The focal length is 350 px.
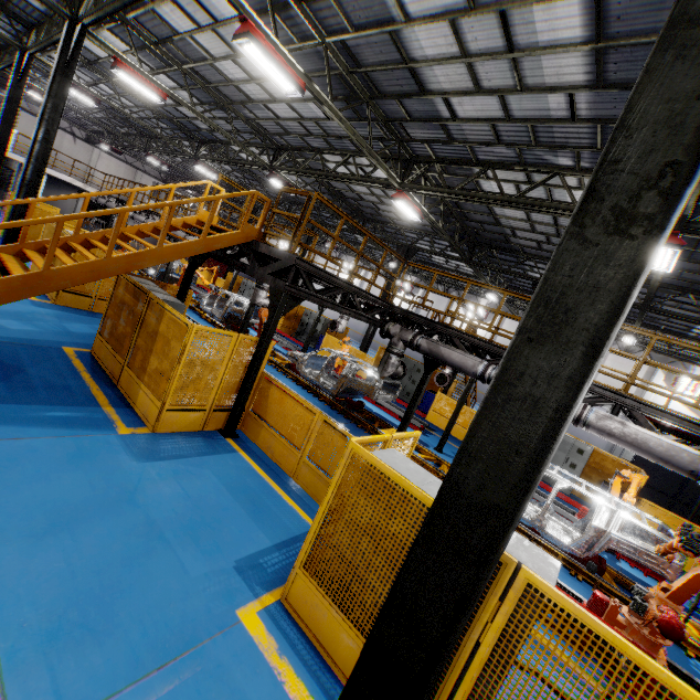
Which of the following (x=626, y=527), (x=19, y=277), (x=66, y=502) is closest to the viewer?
(x=66, y=502)

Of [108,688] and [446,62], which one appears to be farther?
[446,62]

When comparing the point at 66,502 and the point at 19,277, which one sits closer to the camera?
the point at 66,502

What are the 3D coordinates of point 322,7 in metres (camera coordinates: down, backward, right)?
(-7.21, -7.41, -0.57)

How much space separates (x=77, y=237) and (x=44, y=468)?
16.8ft

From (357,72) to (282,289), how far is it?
6145mm

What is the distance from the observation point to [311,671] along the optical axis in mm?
3743

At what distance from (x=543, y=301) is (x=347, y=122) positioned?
9.62 metres

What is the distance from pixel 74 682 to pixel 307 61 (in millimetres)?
12351

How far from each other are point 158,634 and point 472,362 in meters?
7.28

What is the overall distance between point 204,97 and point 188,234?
5839mm

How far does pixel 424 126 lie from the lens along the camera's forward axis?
10098 millimetres

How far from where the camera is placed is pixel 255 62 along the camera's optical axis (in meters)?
7.63

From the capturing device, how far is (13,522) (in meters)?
3.96

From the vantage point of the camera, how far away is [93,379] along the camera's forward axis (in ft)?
25.5

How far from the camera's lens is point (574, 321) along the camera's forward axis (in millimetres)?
1916

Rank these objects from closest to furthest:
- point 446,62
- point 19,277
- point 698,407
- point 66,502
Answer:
point 66,502, point 19,277, point 698,407, point 446,62

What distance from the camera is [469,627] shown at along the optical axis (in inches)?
130

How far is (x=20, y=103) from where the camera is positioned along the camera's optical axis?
49.6ft

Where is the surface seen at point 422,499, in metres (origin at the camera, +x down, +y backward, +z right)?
(1.50, -3.55, 0.73)

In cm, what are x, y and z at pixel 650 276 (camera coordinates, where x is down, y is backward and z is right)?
(-282, -1359, 1159)

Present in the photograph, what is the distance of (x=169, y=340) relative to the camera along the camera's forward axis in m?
6.90

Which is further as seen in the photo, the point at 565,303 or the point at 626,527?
the point at 626,527
